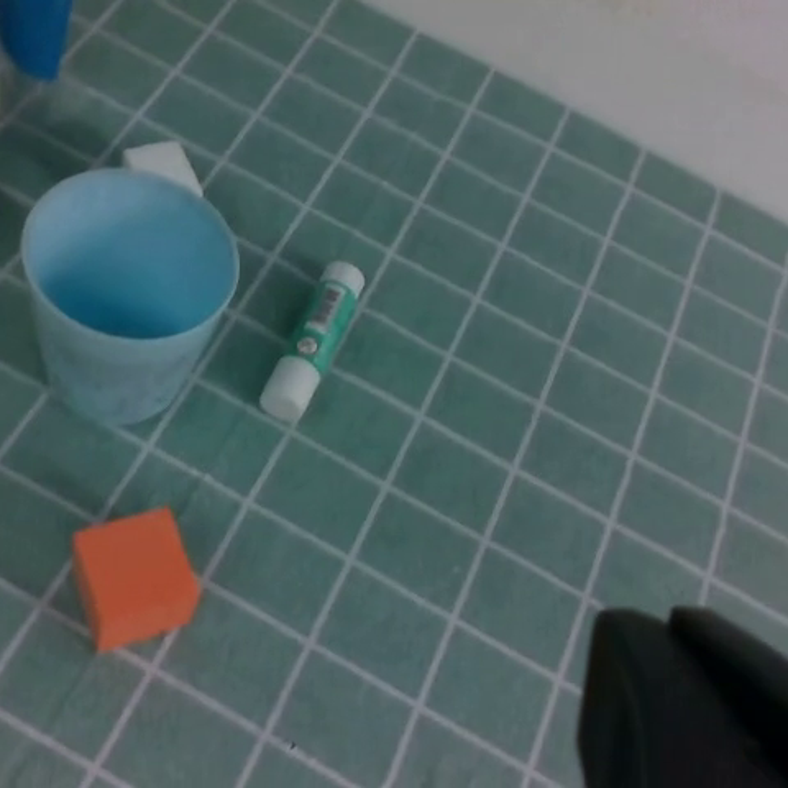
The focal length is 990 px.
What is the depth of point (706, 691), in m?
0.092
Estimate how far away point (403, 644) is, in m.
0.396
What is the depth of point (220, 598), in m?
0.388
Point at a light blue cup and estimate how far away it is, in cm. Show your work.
Position in the image: (128, 258)
Edges: (113, 169), (159, 411)
Size in the image = √((159 - 113)² + (411 - 169)²) = 246 px
Physical size ≈ 9.7 cm
Distance = focal length · physical size / size in the image = 990 · 9.7 / 246 = 39.0 cm
